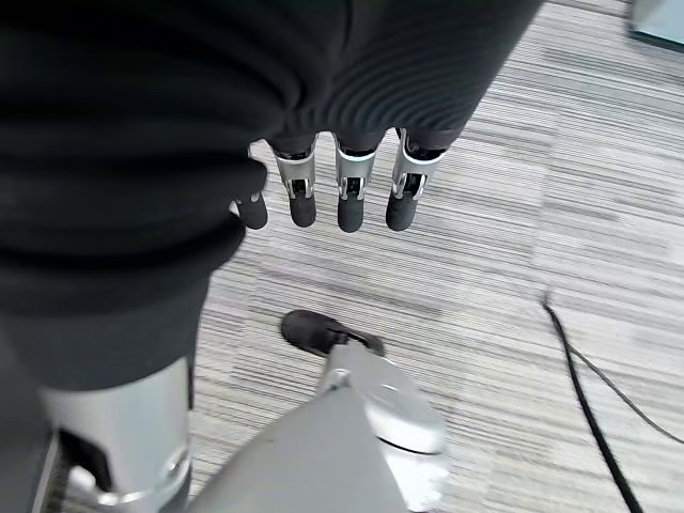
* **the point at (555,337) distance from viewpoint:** 0.57m
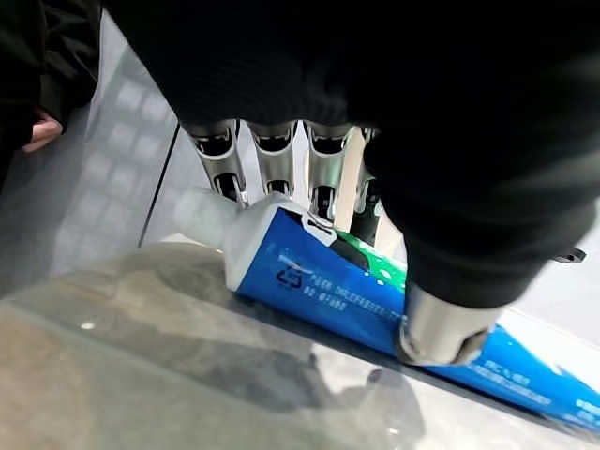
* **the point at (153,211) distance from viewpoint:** 0.56m
